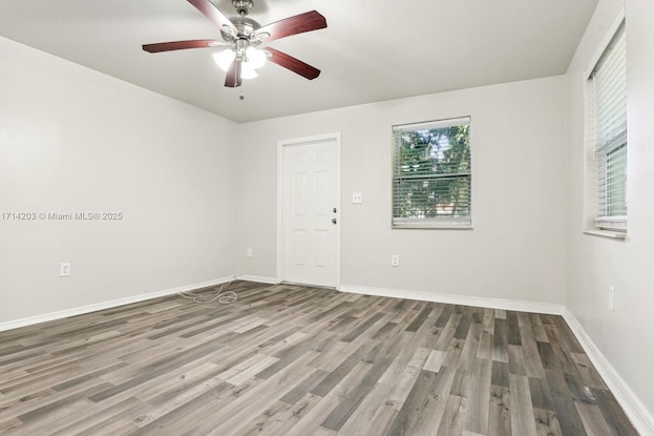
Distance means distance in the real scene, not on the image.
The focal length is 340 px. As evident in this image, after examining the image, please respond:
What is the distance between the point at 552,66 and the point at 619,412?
9.32 feet

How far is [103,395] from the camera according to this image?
1.73m

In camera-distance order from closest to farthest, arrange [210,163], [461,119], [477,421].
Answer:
[477,421], [461,119], [210,163]

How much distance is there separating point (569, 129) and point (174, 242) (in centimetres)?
436

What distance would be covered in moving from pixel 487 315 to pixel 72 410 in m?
3.19

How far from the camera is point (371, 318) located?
312 cm

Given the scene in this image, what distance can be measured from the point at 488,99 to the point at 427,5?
1.70m

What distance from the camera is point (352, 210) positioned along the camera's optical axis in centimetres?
428

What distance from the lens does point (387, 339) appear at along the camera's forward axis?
8.45 ft

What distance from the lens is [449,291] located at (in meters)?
3.72

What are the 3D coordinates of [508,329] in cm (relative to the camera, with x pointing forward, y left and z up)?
(284, -151, -93)

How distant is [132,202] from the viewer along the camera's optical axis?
3.66 metres

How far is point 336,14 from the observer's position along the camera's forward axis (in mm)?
2338

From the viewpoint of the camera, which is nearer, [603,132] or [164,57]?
[603,132]

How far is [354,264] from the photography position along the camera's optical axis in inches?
167

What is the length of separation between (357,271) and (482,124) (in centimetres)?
218

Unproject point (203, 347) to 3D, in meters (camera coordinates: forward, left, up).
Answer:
(2.40, 0.88, -0.92)

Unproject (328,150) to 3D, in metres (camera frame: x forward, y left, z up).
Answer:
(4.49, -0.01, 0.89)

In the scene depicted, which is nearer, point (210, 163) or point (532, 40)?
point (532, 40)

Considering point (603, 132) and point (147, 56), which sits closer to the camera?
point (603, 132)

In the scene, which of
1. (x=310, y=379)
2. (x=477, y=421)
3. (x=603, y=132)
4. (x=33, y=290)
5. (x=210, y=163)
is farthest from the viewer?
(x=210, y=163)

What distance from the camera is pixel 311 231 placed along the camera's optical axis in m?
4.61

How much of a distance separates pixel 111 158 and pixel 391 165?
3.04m
